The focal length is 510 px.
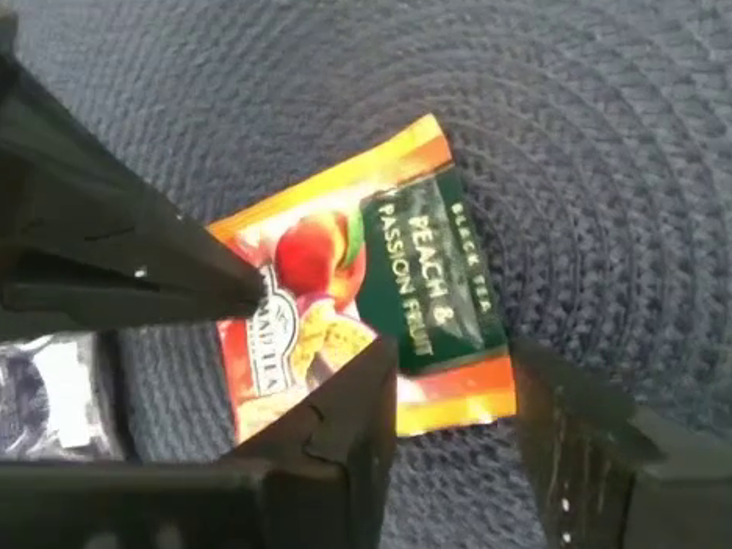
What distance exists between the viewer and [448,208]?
11.0 cm

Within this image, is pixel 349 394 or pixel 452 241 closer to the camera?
pixel 349 394

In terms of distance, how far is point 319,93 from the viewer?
0.128 m

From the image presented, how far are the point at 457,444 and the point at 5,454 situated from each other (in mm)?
170

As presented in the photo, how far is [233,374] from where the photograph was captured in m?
0.136

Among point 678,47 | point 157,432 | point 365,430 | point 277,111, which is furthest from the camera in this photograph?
point 157,432

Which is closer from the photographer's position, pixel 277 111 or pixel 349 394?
pixel 349 394

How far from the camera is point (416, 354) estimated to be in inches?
4.41

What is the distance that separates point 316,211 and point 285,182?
0.048ft

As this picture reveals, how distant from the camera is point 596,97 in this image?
9.8 cm

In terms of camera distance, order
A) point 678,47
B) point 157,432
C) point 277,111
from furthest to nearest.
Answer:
point 157,432 > point 277,111 > point 678,47

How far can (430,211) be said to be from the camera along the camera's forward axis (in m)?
0.112

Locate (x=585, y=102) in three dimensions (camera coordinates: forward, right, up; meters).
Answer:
(0.098, 0.044, 0.035)

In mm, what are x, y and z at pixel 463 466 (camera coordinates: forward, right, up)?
(113, 22, -43)

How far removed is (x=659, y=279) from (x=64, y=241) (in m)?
0.118

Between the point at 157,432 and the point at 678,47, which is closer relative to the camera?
the point at 678,47

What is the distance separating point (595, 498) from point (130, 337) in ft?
0.460

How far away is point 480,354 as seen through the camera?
10.6 cm

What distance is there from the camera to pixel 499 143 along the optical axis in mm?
107

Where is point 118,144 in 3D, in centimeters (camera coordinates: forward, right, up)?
(16.3, -7.6, 4.0)

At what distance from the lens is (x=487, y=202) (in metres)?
0.109
